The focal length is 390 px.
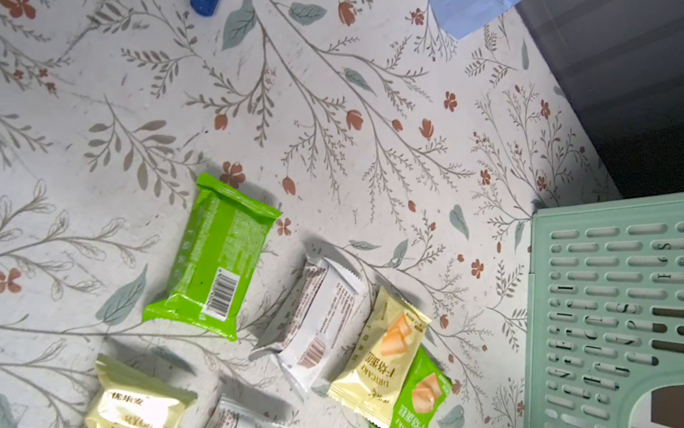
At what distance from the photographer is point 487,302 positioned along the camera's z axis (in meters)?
0.37

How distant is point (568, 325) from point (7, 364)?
419mm

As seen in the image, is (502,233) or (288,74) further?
(502,233)

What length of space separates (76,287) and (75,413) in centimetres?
6.1

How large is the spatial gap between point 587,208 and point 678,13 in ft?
0.64

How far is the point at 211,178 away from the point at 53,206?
0.08 m

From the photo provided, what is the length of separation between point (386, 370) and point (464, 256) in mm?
133

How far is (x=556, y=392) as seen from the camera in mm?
364

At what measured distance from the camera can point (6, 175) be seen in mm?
184

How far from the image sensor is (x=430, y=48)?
355 millimetres

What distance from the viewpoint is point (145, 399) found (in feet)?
0.61

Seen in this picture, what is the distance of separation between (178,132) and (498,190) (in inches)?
11.61

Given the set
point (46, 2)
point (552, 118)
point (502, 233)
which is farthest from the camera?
point (552, 118)

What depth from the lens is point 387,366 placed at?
274mm

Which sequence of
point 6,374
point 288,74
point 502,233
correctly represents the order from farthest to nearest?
point 502,233
point 288,74
point 6,374

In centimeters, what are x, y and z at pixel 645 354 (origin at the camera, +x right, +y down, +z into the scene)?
(24.1, 10.6, 31.4)

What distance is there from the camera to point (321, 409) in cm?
26.3

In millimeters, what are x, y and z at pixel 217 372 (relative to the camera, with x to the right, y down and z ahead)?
(-76, 91, 227)

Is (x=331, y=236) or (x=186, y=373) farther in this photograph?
(x=331, y=236)

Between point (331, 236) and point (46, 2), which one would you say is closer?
point (46, 2)

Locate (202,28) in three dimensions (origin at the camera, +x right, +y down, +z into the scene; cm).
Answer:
(-8.6, -10.6, 24.6)

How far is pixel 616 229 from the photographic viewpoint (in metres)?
0.35

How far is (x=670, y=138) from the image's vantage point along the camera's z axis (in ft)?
1.56
